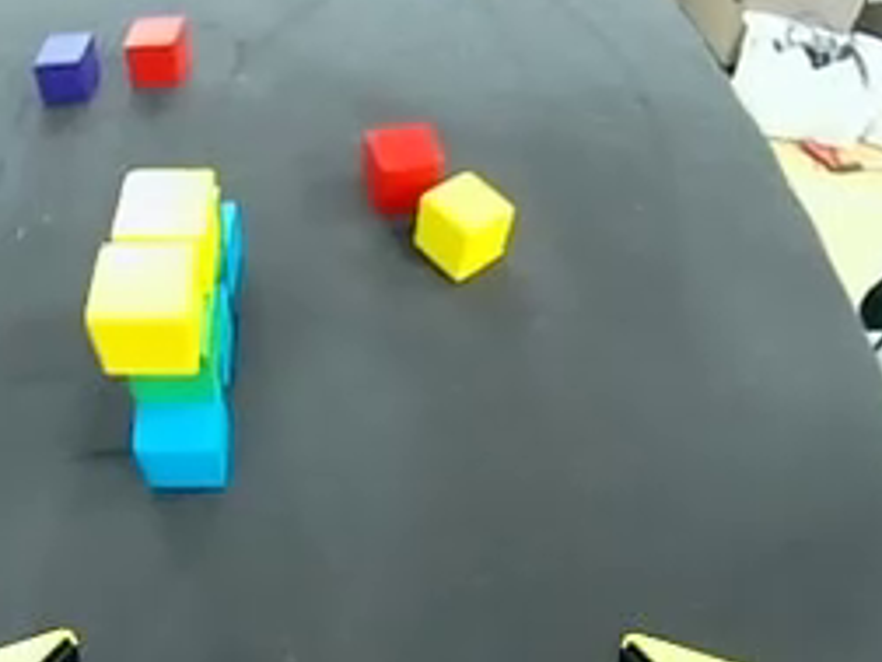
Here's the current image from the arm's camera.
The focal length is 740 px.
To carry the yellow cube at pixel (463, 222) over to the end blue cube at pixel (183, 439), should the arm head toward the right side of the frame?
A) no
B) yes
A
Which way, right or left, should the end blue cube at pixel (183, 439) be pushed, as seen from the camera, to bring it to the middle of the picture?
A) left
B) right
B
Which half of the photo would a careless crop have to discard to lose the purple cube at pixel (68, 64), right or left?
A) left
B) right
A
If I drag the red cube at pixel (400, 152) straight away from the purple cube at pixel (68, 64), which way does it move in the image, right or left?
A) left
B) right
B
